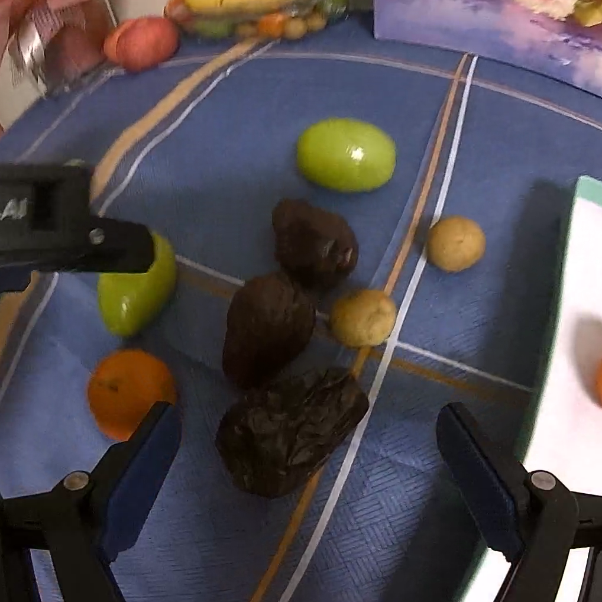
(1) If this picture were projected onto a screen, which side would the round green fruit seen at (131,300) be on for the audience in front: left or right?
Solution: left
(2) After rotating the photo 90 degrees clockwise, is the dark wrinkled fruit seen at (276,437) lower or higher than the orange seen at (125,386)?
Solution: lower
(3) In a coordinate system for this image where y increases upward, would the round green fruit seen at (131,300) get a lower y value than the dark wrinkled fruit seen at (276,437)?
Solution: no
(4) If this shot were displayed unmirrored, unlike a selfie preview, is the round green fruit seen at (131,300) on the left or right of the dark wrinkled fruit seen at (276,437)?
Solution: left
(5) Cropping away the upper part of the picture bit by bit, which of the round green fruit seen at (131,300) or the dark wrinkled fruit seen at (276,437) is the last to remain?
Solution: the dark wrinkled fruit
